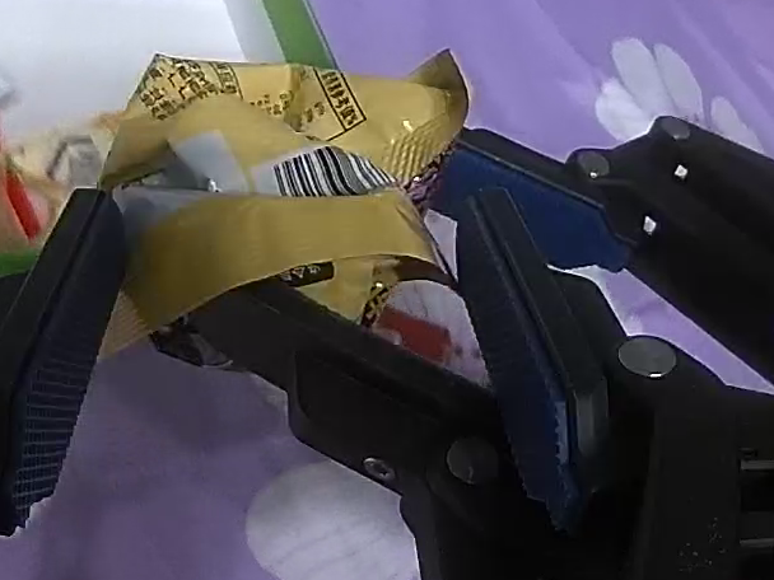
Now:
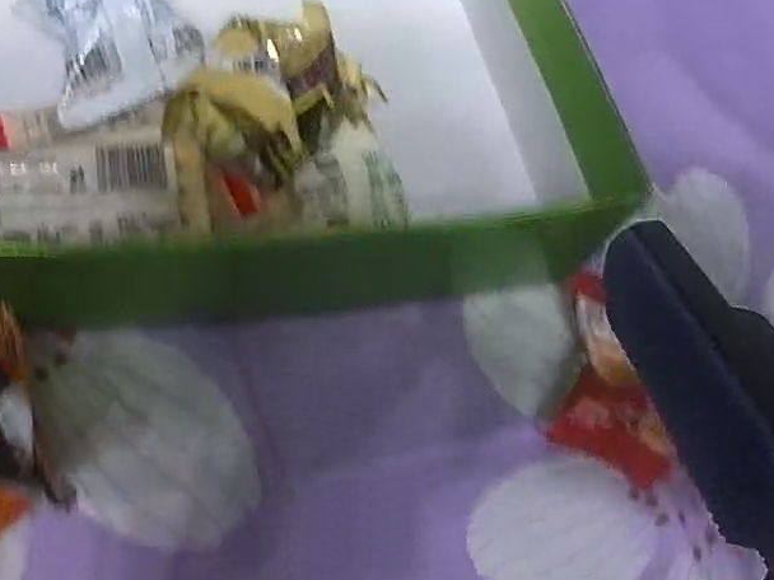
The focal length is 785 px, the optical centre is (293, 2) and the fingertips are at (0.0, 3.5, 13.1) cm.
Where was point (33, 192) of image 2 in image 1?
out of view
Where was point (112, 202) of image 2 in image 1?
out of view
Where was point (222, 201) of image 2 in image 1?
[8, 223]
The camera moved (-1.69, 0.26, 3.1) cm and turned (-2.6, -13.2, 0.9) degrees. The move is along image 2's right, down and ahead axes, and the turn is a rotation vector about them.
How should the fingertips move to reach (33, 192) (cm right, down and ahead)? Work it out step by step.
Same point in image 1: out of view, so can't triangulate
Depth ~ 25.5 cm
Right of the camera ~ -9.0 cm
Down from the camera ~ 6.6 cm
From the fingertips = (right, down, depth) - fingertips = (-9.0, 6.6, 25.5) - (0.0, 3.5, 13.1) = (-9.0, 3.1, 12.4) cm
If I closed now, would that point be between the fingertips? no
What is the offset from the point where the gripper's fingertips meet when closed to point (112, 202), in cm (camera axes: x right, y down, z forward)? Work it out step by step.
Same point in image 1: out of view, so can't triangulate
Depth ~ 25.8 cm
Right of the camera ~ -6.2 cm
Down from the camera ~ 6.9 cm
From the fingertips = (right, down, depth) - fingertips = (-6.2, 6.9, 25.8) - (0.0, 3.5, 13.1) = (-6.2, 3.4, 12.7) cm
If I closed now, would that point be between the fingertips? no
